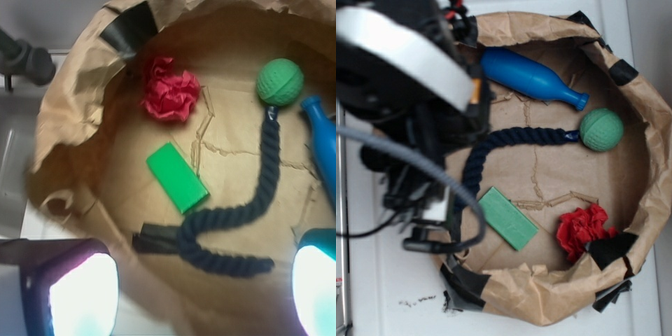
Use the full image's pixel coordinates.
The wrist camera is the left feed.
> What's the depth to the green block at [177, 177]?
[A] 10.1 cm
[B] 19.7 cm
[B]
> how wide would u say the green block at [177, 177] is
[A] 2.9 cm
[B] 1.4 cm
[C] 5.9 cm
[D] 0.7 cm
[A]
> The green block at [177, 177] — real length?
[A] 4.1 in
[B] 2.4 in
[B]
